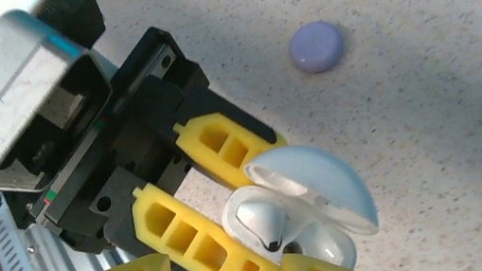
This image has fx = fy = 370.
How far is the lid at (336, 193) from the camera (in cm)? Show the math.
Actual size ≈ 4.0 cm
Opposite edges: (266, 152), (377, 217)
Apparent size = √((377 - 266)² + (217 - 152)²) = 129 px
Depth = focal length × actual size / apparent size = 370 × 4.0 / 129 = 11.5 cm
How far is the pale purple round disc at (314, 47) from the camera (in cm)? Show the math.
Actual size ≈ 4.8 cm
Opposite edges: (290, 47), (343, 47)
Apparent size = 343 - 290 = 53 px
Depth = focal length × actual size / apparent size = 370 × 4.8 / 53 = 33.5 cm
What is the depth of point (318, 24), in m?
0.348
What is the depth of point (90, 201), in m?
0.151
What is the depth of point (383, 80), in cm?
32.7
